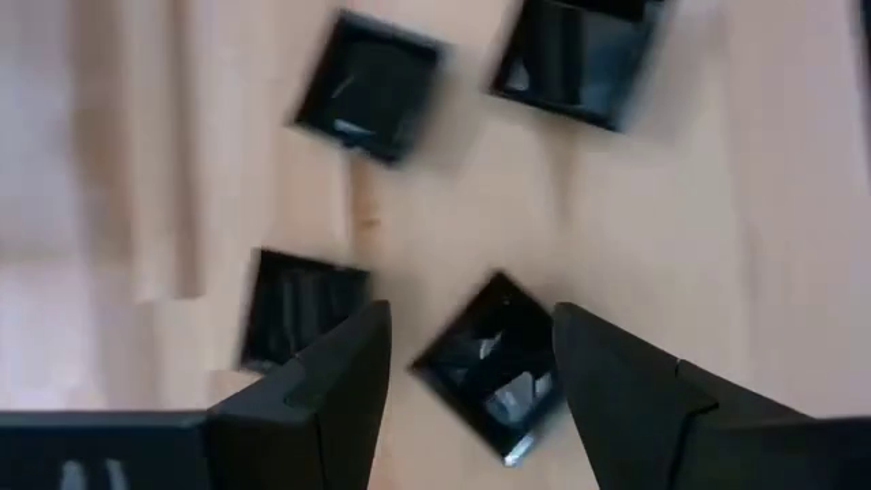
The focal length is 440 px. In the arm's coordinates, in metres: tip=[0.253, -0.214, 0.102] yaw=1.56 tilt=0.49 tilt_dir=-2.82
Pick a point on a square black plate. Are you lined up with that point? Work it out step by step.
Square black plate: pixel (493, 362)
Going straight down, the gripper lands at: (496, 312)
Error right in the image: about -0.002 m
Error up in the image: about -0.022 m
Image right, in the arm's axes = (cos(yaw), sin(yaw)) = (cos(1.56), sin(1.56)) = (0.011, 1.000)
Image up, in the arm's axes = (-sin(yaw), cos(yaw)) = (-1.000, 0.011)
Move = error right * image right + error up * image up = -0.002 * (0.011, 1.000) + (-0.022) * (-1.000, 0.011) = (0.022, -0.002) m
New position = tip + move = (0.253, -0.214) + (0.022, -0.002) = (0.275, -0.216) m
Length of the move = sqrt(0.022^2 + (-0.002)^2) = 0.022 m
Lined up (within 0.02 m)? 0.022 >= 0.02, so no
